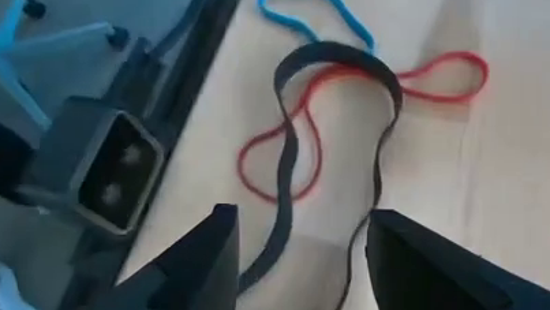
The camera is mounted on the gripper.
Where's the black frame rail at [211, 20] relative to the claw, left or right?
Left
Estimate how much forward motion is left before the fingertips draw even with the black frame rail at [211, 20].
~165 mm
